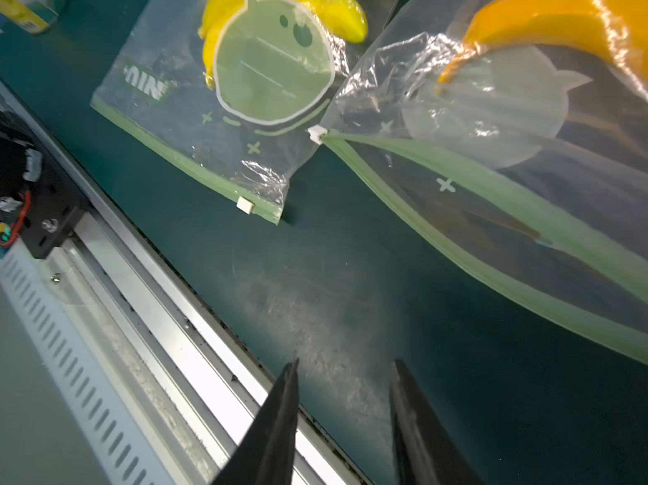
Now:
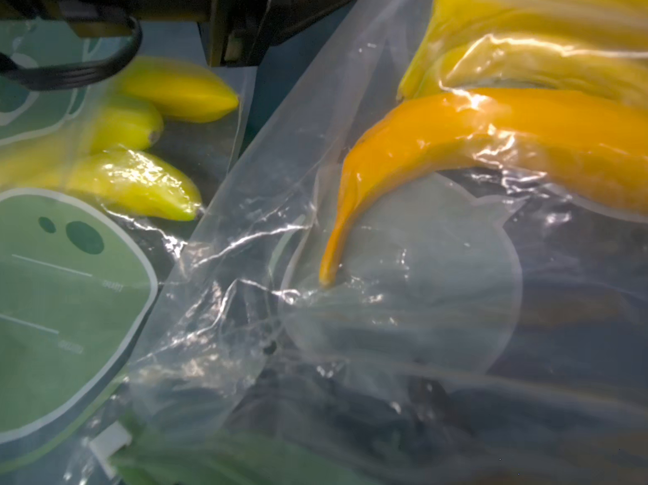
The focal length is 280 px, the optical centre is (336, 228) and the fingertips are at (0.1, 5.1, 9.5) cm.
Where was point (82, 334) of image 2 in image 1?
[294, 89]
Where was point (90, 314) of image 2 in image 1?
[298, 80]
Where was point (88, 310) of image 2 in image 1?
[297, 78]
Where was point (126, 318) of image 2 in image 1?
[317, 87]
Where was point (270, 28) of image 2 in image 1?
out of view
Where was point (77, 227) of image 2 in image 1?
[300, 27]
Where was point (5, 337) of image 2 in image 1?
[256, 81]
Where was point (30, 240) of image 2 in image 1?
[271, 29]
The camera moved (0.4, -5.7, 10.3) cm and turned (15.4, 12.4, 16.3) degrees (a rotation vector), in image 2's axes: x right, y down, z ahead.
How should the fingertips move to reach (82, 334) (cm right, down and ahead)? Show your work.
In image 1: (294, 89)
Lens distortion: small, but non-square pixels can throw off triangulation
Estimated depth ≈ 12.9 cm
Right of the camera ≈ -11.7 cm
Down from the camera ≈ 4.5 cm
Offset = (right, down, depth) - fingertips = (-11.7, 4.5, 12.9) - (0.1, 5.1, 9.5) = (-11.8, -0.6, 3.4) cm
Would the fingertips close on that exact spot? no
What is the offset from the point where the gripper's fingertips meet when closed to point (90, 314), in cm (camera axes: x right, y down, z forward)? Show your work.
In image 1: (298, 80)
Lens distortion: small, but non-square pixels can throw off triangulation
Estimated depth ≈ 13.2 cm
Right of the camera ≈ -11.6 cm
Down from the camera ≈ 3.8 cm
Offset = (right, down, depth) - fingertips = (-11.6, 3.8, 13.2) - (0.1, 5.1, 9.5) = (-11.7, -1.3, 3.7) cm
Would the fingertips close on that exact spot? no
